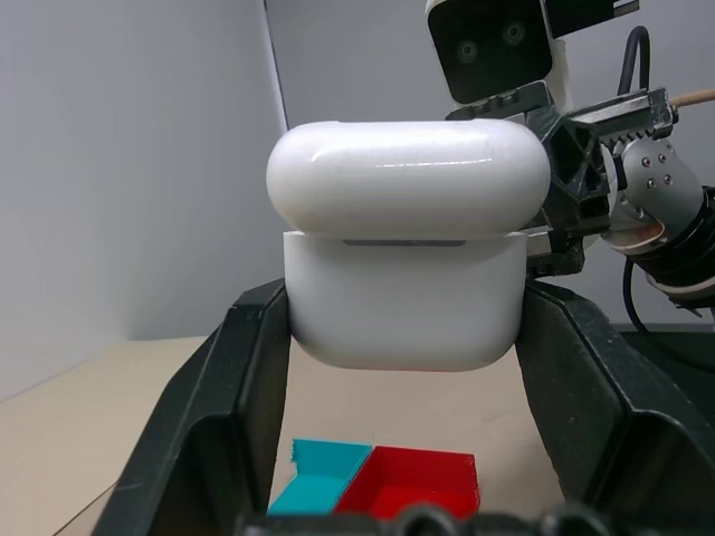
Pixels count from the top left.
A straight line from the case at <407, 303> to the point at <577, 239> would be 8 cm long.
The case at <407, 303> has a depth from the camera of 9 cm.
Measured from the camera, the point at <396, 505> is 30 cm away.
